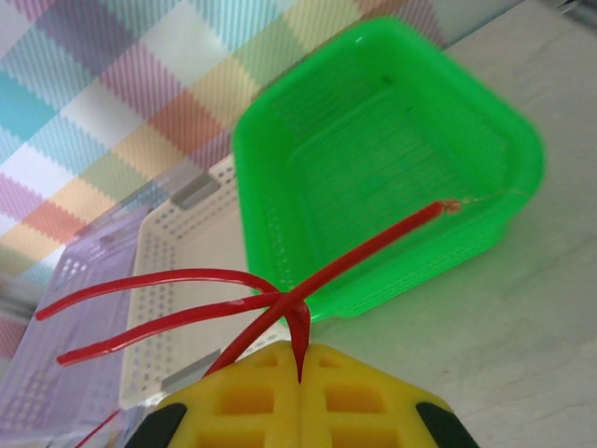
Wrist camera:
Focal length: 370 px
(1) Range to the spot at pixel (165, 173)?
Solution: 653 mm
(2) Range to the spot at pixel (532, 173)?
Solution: 255 mm
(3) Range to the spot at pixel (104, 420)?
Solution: 437 mm
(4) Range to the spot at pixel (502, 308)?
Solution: 305 mm
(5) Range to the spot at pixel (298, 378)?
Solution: 73 mm
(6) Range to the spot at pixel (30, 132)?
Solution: 564 mm
